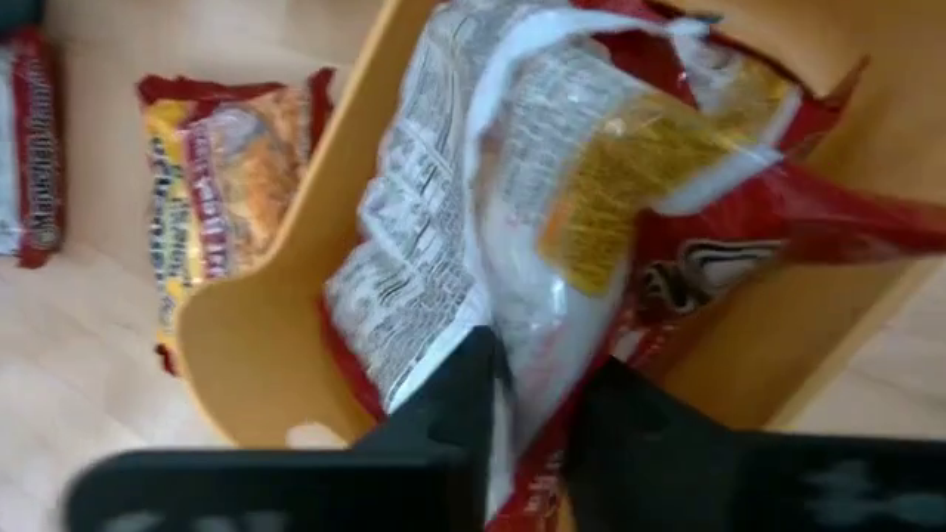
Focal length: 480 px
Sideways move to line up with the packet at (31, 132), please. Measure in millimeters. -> Left: 261 millimeters.
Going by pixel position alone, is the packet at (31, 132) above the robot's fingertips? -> Yes.
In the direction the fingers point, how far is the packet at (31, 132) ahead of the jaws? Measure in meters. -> 0.181 meters.
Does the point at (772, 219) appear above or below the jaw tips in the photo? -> Above.
